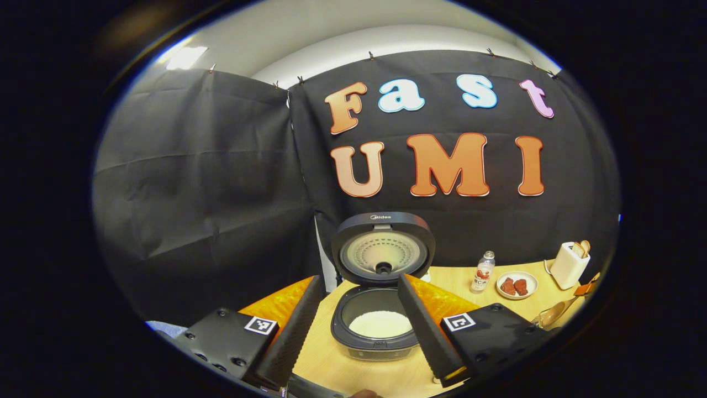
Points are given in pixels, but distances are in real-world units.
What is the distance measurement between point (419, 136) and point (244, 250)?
3.197 feet

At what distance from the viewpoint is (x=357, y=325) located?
365mm

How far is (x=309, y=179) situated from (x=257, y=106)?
653 millimetres

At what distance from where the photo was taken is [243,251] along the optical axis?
654mm

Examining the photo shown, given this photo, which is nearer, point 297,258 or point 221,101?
point 221,101

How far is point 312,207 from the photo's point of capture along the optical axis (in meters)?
1.154

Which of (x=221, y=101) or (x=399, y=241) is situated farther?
(x=221, y=101)

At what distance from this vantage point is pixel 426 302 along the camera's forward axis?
0.298ft

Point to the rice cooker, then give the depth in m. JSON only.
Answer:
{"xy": [375, 331], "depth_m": 0.345}

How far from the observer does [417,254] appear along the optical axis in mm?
365

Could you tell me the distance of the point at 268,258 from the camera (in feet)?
2.613

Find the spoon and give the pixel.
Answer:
(552, 315)

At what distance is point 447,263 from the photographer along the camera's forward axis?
0.750 metres

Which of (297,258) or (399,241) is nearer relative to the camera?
(399,241)

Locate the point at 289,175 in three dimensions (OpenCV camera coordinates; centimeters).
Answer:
(-39.1, -17.2, 101.6)

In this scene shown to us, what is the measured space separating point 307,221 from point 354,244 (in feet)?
2.566

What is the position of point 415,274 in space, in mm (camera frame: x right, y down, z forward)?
(156, 214, 395)

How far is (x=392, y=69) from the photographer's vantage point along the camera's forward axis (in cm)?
69.7

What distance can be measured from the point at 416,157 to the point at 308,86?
0.976m
